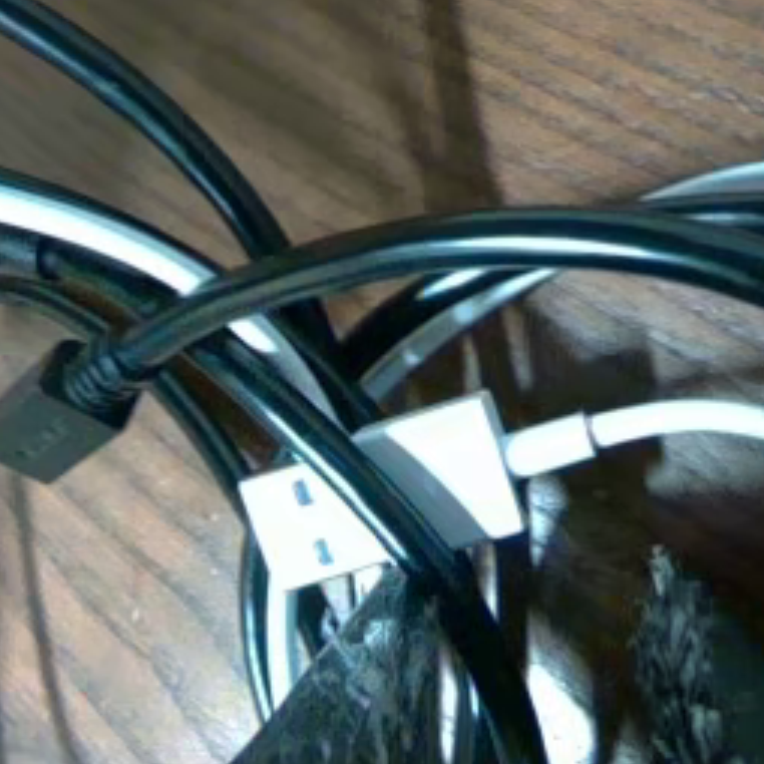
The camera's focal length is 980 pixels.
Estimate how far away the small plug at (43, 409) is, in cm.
10.9
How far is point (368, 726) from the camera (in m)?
0.07
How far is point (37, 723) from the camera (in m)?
0.14
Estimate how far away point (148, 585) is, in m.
0.13
